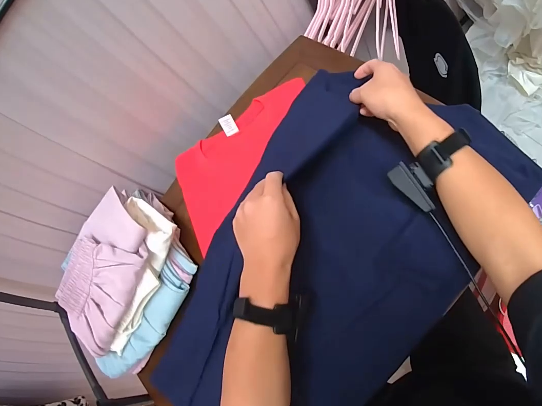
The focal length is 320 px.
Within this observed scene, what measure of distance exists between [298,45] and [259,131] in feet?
0.741

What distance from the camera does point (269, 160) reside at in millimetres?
459

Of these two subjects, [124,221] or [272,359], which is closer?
[272,359]

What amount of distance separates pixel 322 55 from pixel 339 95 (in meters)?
0.193

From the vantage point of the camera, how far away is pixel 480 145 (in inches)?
14.13

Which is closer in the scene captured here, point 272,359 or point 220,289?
point 272,359

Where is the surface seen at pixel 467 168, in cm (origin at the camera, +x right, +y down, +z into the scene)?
(19.9, -3.8, 27.9)

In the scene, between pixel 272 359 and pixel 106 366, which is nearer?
pixel 272 359

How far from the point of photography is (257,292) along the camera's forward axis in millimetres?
336

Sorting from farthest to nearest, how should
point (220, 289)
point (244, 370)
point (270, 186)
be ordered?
point (220, 289), point (270, 186), point (244, 370)

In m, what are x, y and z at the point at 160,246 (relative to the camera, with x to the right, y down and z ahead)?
(-0.181, 0.067, 0.488)

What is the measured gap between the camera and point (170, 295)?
502mm

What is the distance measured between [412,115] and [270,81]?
34.5 cm

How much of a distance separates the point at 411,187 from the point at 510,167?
0.161 metres

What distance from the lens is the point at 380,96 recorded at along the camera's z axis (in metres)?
0.345

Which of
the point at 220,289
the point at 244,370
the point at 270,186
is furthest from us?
the point at 220,289

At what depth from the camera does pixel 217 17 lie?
0.541 metres

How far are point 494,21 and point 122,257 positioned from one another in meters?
1.273

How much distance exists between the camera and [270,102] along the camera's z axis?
0.557 meters

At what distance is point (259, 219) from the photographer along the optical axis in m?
0.349

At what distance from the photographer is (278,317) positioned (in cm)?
32.3

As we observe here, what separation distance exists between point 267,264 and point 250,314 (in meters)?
0.058

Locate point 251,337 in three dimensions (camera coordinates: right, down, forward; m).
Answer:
(-0.026, 0.140, 0.314)
